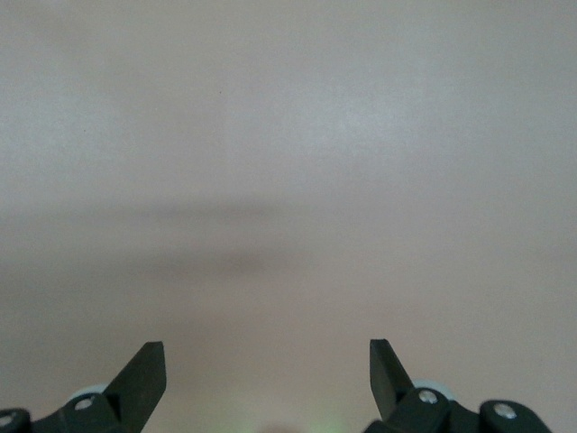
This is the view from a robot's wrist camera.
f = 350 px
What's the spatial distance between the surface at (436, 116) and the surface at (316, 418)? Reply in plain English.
I get 0.615 metres.
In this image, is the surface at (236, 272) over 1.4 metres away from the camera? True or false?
false
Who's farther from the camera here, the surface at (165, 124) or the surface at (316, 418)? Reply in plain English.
The surface at (316, 418), by depth.
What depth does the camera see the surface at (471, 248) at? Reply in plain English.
It's roughly 0.631 metres from the lens.
